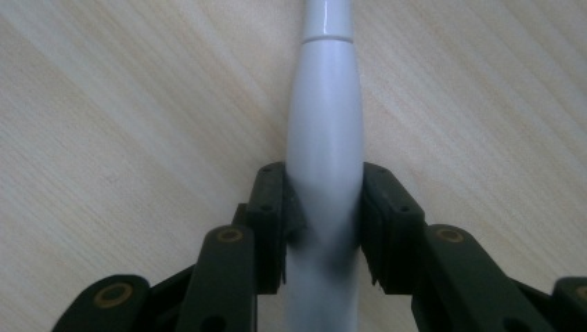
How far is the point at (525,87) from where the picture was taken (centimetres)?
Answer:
Maybe 10.7 cm.
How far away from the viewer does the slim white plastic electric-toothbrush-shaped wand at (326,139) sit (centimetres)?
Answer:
Depth: 8.1 cm.
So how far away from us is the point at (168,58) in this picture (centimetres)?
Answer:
About 10.6 cm from the camera.
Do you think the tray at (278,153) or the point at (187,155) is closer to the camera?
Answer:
I can't find the tray in this picture.
